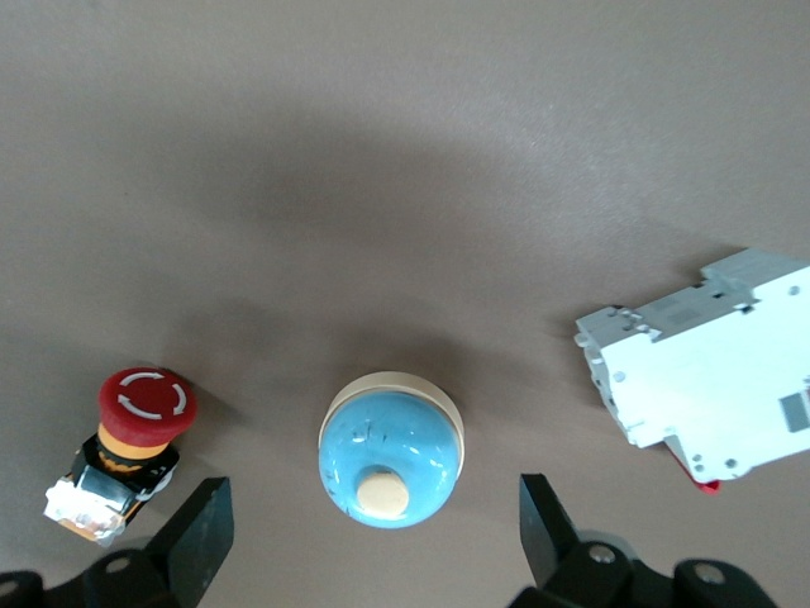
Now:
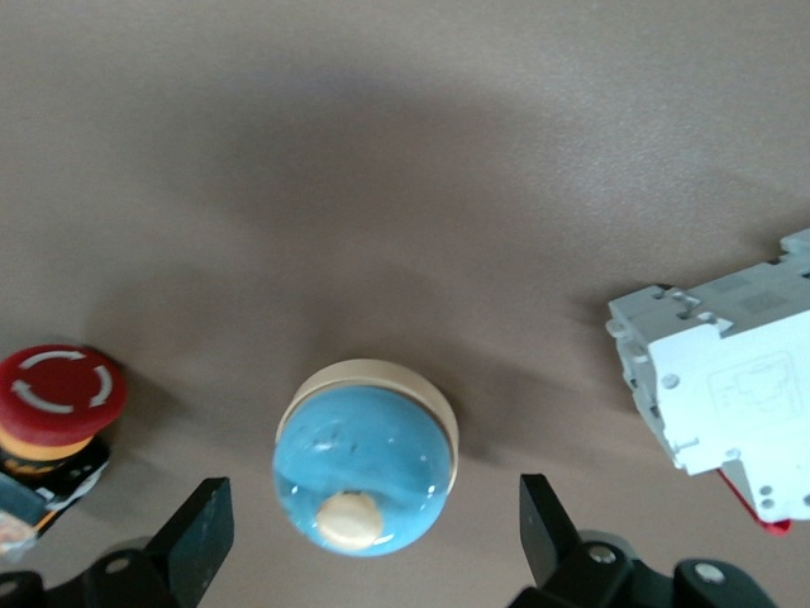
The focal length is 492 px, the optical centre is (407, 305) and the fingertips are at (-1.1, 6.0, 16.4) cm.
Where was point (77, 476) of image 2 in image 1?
[157, 475]
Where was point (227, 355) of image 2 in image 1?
[277, 372]
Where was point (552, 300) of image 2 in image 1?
[533, 320]
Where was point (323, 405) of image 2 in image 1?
[357, 408]
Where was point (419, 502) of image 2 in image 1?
[436, 480]
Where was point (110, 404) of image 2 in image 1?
[187, 413]
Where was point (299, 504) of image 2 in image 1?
[341, 486]
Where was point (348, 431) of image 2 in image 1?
[379, 426]
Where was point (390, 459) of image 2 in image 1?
[411, 447]
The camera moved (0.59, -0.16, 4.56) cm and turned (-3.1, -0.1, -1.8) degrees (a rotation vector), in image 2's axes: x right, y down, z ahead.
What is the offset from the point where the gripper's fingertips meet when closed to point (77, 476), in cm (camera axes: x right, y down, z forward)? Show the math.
Same point in image 1: (157, 475)
Lens distortion: small
Without the rotation = (157, 475) rotated by (3.1, 0.1, 1.8) degrees = (157, 438)
Parallax in x = 157 - 77 = 80 px
Pixels from centre = 157 - 407 = -250 px
Depth = (focal length * move right - pixels from centre * move ahead) / parallax = (492 * 0.59 - (-250) * 4.56) / 80 = (290.28 - (-1140)) / 80 = 1430.28 / 80 = 17.9 cm
Right of the camera: about -12.2 cm
Down from the camera: about 6.3 cm
From the fingertips = (right, down, depth) - fingertips = (-12.2, 6.3, 17.9) - (-1.1, 6.0, 16.4) = (-11.1, 0.3, 1.5) cm
Between the fingers? no
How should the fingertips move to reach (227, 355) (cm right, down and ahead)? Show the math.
Same point in image 1: (277, 372)
Lens distortion: small
Without the rotation = (277, 372) rotated by (3.1, 0.1, 1.8) degrees = (277, 341)
Parallax in x = 277 - 227 = 50 px
Pixels from centre = 277 - 407 = -130 px
Depth = (focal length * move right - pixels from centre * move ahead) / parallax = (492 * 0.59 - (-130) * 4.56) / 50 = (290.28 - (-592.8)) / 50 = 883.08 / 50 = 17.7 cm
Right of the camera = (x - centre x) * depth / focal length = (227 - 407) * 17.7 / 492 = -6.5 cm
Down from the camera = (y - centre y) * depth / focal length = (355 - 305) * 17.7 / 492 = 1.8 cm
From the fingertips = (right, down, depth) - fingertips = (-6.5, 1.8, 17.7) - (-1.1, 6.0, 16.4) = (-5.4, -4.2, 1.3) cm
Between the fingers? no
